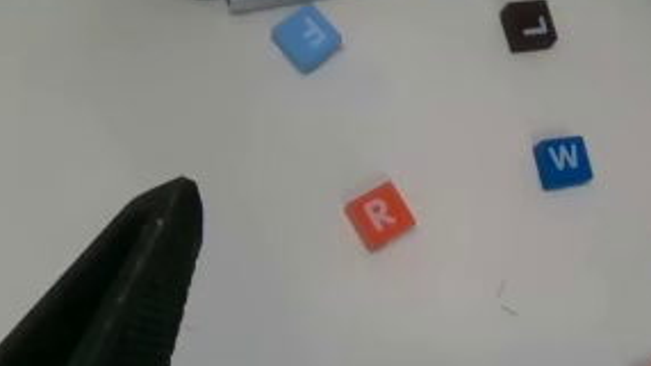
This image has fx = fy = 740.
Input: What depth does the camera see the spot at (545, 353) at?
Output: 426 mm.
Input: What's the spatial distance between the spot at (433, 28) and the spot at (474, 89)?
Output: 48 mm.
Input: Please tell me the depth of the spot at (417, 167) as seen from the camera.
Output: 450 mm.
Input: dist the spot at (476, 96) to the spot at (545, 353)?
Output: 168 mm.
